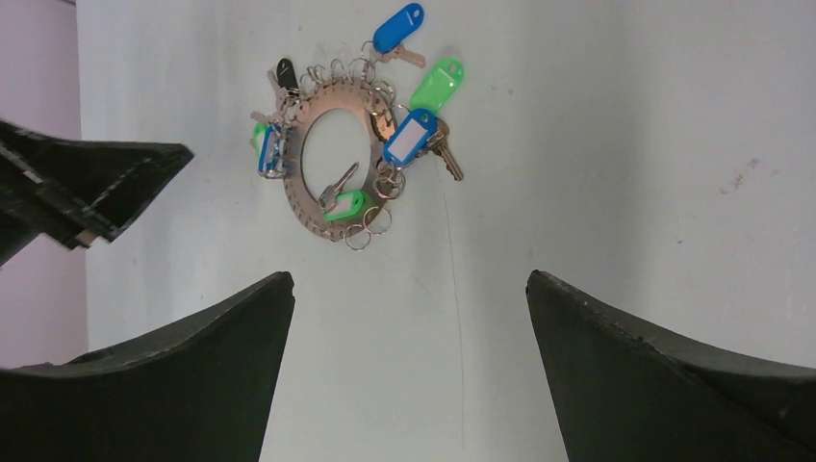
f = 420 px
In a left-right flipped copy of this image, is the bare metal key at pixel (x=327, y=201) to the right or left of the gripper?
(1) left (2) right
Answer:
2
Which way, right or left, would I slide the gripper in a photo edit to move it toward the bare metal key at pixel (x=327, y=201)?
(1) right (2) left
Answer:
2
